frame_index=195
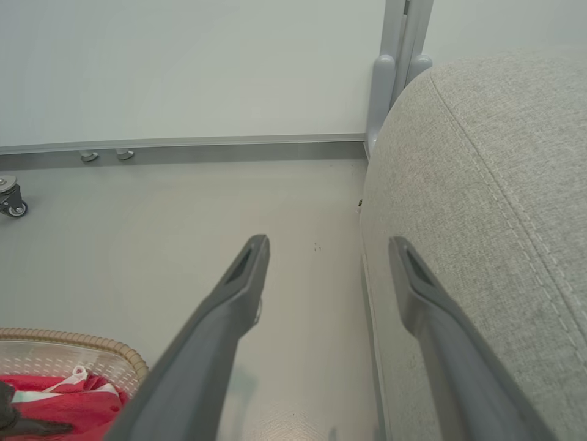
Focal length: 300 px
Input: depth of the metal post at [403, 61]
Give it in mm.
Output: 499 mm
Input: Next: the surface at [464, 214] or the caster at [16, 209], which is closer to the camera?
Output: the surface at [464, 214]
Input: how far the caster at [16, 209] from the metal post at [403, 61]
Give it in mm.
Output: 780 mm
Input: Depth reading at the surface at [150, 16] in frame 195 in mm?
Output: 472 mm
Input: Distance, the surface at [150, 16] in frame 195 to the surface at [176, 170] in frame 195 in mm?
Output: 297 mm
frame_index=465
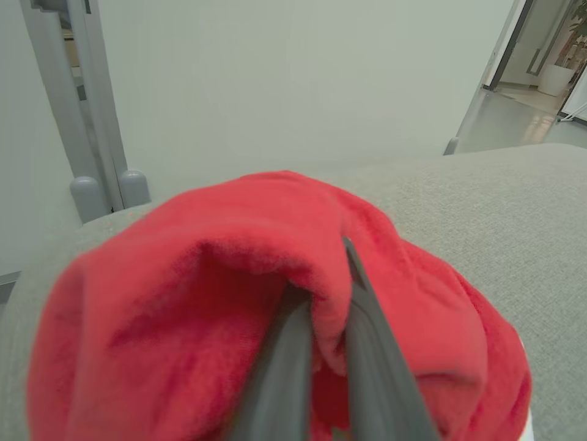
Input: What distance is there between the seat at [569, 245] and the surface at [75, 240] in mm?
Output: 404 mm
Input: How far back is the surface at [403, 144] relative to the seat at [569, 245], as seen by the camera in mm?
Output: 544 mm
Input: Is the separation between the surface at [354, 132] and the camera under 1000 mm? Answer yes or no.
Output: yes
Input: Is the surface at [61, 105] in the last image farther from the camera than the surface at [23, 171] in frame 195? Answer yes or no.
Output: no
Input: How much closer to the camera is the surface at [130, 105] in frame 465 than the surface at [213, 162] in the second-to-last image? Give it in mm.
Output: 246 mm
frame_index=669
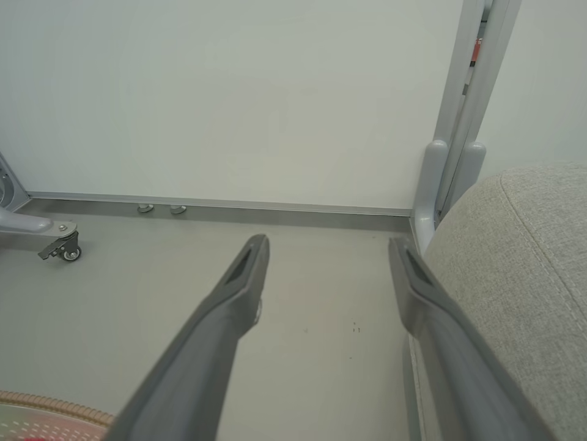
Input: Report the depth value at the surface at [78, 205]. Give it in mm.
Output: 810 mm
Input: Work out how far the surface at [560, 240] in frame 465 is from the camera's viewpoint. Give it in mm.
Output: 247 mm
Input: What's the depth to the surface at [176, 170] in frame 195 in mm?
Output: 680 mm
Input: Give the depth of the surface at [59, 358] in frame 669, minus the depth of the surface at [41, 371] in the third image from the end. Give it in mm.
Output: 162 mm
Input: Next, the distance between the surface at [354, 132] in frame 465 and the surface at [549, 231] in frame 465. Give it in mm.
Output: 479 mm
